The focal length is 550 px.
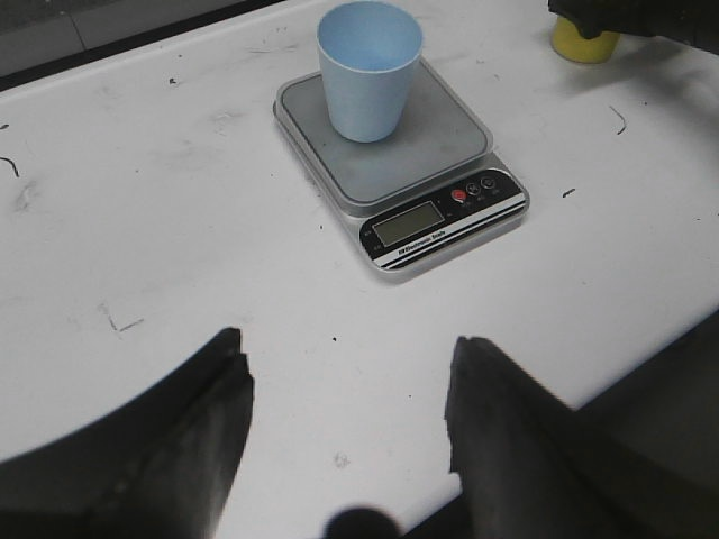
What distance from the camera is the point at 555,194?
1.553 feet

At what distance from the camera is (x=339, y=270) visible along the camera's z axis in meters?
0.42

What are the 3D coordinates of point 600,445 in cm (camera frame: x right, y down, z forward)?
(3.4, 2.8, 7.8)

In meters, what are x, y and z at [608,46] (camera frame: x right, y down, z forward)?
(0.243, -0.195, 0.546)

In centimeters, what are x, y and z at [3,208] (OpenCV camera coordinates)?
(-28.3, -2.9, 44.1)

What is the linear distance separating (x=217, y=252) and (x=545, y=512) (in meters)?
0.38

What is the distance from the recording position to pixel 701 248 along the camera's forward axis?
45.0 cm

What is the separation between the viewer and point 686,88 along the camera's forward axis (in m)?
0.55

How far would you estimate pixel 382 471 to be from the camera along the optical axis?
34.8cm

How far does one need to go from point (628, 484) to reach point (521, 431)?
0.02 meters

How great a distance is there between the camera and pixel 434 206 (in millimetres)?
434

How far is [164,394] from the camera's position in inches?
3.49

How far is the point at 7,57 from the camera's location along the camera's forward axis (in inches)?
19.55

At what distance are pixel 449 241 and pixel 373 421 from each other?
144 mm

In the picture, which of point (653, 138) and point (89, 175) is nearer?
point (89, 175)

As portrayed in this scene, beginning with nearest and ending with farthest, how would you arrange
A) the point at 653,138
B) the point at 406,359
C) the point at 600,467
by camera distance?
the point at 600,467 → the point at 406,359 → the point at 653,138

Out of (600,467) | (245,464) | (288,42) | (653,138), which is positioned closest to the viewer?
(600,467)

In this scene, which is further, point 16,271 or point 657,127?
point 657,127

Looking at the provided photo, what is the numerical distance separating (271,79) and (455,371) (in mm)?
465

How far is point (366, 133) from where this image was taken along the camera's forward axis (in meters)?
0.43

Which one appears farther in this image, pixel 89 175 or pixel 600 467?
pixel 89 175

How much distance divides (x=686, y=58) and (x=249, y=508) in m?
0.59

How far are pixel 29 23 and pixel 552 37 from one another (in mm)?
494
